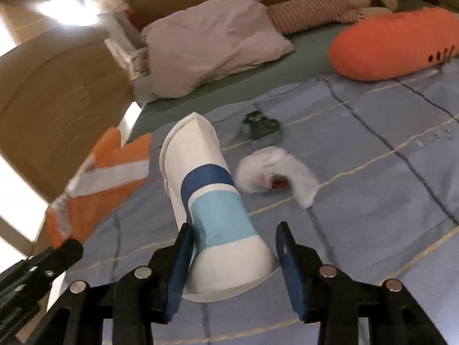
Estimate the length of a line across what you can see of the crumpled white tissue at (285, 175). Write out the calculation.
True size ≈ 11.1 cm
Edge pixels: (238, 163), (319, 185)
Size in pixels = √((319 - 238)² + (185 - 163)²) = 84 px
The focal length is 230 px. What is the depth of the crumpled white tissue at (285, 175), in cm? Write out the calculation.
Depth = focal length × true size / size in pixels = 230 × 11.1 / 84 = 30.4 cm
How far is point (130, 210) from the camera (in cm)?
40.2
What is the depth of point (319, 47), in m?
0.610
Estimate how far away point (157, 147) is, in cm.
52.2
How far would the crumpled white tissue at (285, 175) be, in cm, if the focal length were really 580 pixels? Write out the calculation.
Depth = focal length × true size / size in pixels = 580 × 11.1 / 84 = 76.6 cm
